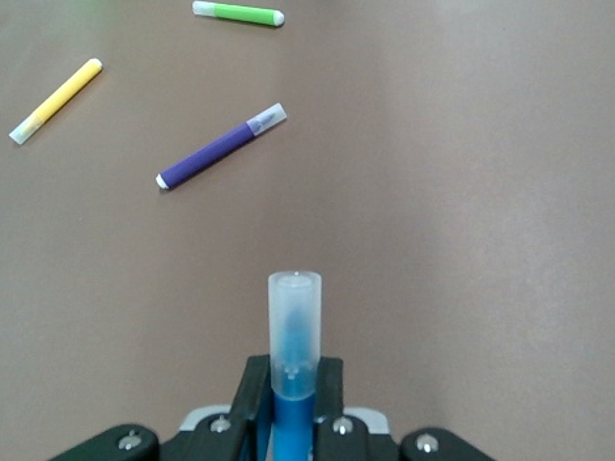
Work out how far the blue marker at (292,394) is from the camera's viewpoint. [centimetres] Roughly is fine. ~15 cm
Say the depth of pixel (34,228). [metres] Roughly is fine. ~0.49 m
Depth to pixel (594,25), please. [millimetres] ~411 mm
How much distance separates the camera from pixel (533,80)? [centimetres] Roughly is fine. ~40 cm
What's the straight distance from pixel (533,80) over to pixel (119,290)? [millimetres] ~380 mm
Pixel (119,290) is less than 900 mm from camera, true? yes
